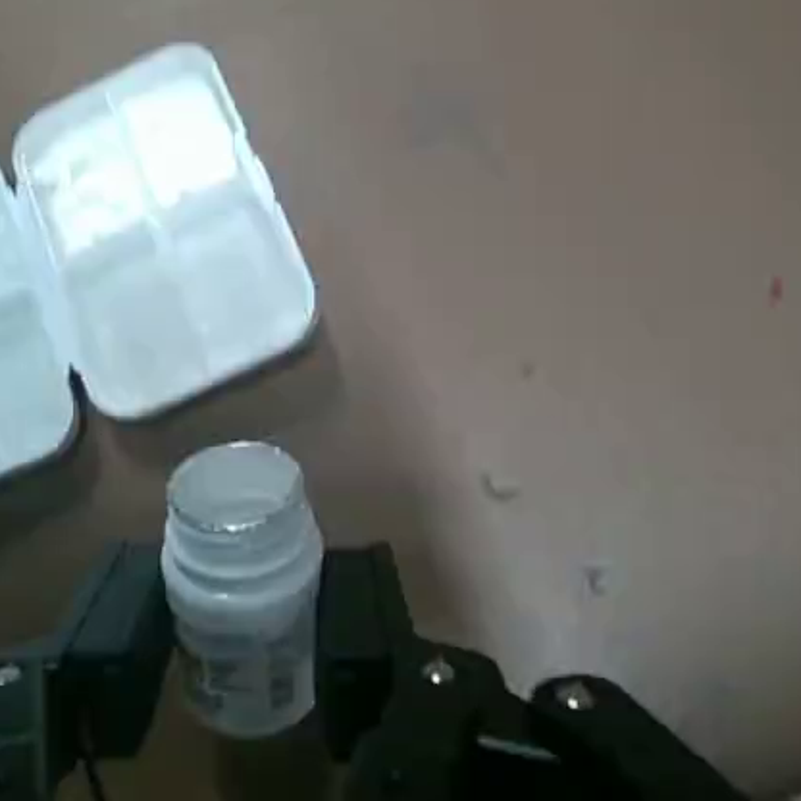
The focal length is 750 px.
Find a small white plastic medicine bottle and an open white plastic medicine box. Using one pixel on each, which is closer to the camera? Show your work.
Small white plastic medicine bottle: pixel (235, 542), depth ≈ 12.1 cm
Open white plastic medicine box: pixel (41, 332), depth ≈ 23.0 cm
Compare the depths: 12.1 < 23.0
Closer: small white plastic medicine bottle
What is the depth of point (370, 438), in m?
0.225
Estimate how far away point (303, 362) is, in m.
0.233
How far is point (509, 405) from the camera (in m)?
0.223
